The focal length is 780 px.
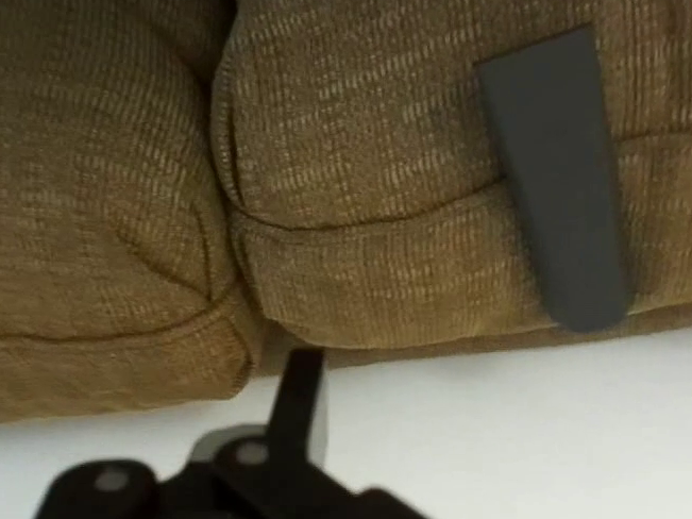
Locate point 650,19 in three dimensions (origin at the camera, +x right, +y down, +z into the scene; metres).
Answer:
(0.125, -0.099, 0.320)

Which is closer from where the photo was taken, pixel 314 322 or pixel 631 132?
pixel 631 132

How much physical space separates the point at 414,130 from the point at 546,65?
0.224 ft

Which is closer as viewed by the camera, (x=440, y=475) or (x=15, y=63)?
(x=15, y=63)

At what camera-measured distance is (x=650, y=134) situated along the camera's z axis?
34.1 cm

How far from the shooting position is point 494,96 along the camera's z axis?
31.0 cm

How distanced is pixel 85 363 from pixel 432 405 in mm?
243

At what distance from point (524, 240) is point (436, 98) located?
8.3cm

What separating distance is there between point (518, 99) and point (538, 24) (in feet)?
0.12

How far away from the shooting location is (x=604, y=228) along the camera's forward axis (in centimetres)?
35.2

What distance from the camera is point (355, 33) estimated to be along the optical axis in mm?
341

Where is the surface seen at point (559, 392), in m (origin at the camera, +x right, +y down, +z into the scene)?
(0.148, 0.093, 0.530)

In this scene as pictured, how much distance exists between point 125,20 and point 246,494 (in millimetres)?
334

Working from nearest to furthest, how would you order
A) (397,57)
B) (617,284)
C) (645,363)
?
(397,57)
(617,284)
(645,363)

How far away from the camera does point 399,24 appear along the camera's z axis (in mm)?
334

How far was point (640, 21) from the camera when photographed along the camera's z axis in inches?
12.62

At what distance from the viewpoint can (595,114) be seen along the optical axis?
31.3 centimetres

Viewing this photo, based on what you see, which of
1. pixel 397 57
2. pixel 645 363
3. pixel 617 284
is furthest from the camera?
pixel 645 363

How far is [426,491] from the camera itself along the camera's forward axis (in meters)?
0.55

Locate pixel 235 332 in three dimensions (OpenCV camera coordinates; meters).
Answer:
(-0.060, 0.040, 0.426)

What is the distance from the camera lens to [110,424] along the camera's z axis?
570 mm

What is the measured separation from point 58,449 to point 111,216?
0.28 metres

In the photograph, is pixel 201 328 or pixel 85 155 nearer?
pixel 85 155
